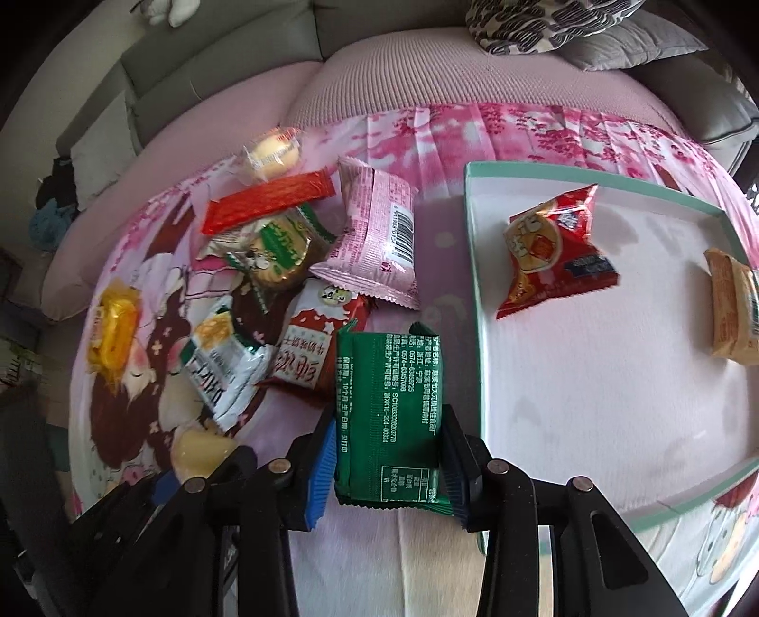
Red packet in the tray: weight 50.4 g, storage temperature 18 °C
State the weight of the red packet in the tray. 50.4 g
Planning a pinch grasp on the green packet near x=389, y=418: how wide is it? My estimate is 3.9cm.
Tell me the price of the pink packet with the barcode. Can't tell from the photo.
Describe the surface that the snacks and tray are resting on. They are on a pink, patterned cloth with cartoon figures, in front of a sofa.
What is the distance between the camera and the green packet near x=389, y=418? It's 10.3cm away.
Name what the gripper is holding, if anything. A green packet
